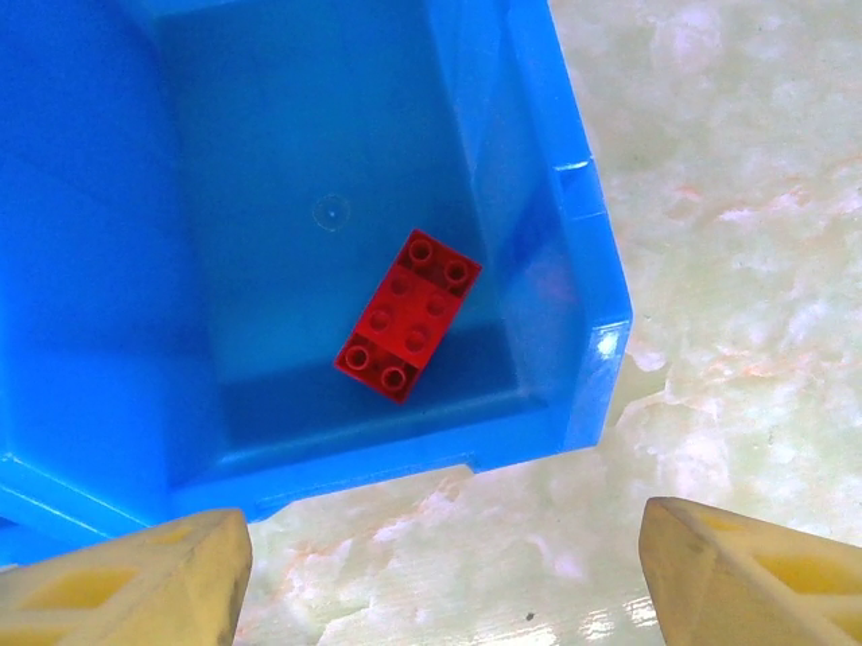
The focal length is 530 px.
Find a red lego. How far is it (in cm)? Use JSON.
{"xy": [414, 306], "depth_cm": 20.8}
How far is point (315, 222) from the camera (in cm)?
23.2
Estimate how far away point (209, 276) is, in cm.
23.0
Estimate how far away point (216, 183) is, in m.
0.235
